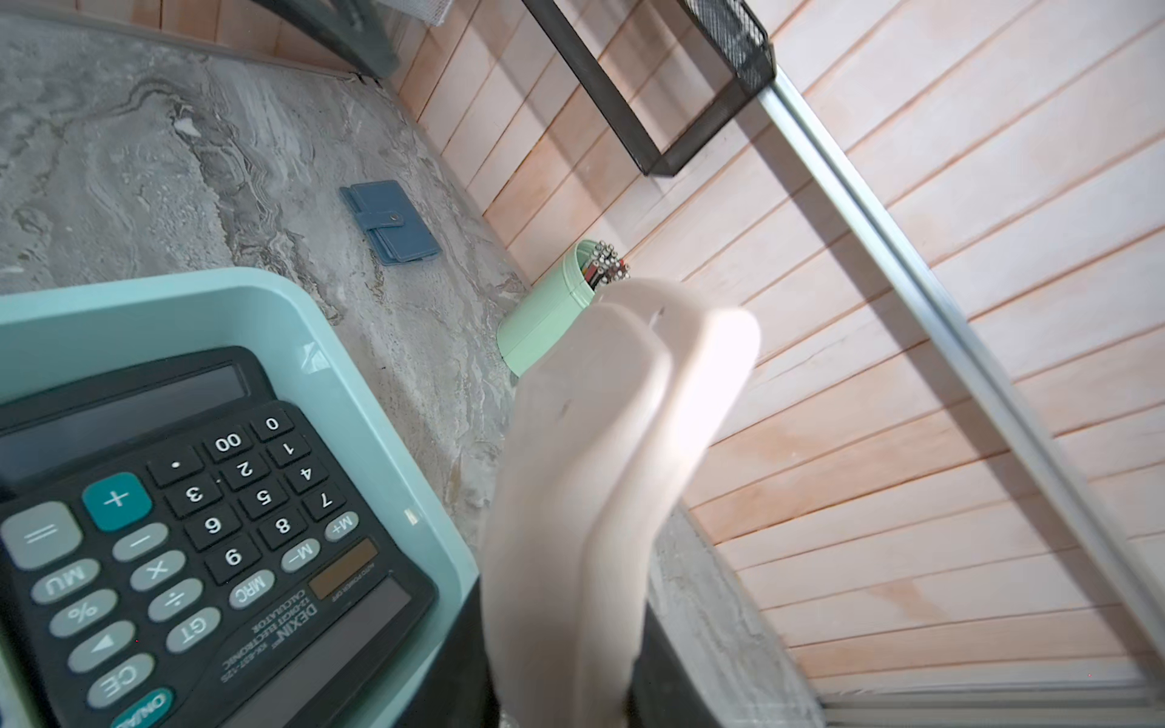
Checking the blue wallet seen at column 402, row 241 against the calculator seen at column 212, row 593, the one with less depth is the calculator.
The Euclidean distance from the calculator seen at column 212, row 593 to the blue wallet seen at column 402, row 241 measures 38.9 centimeters.
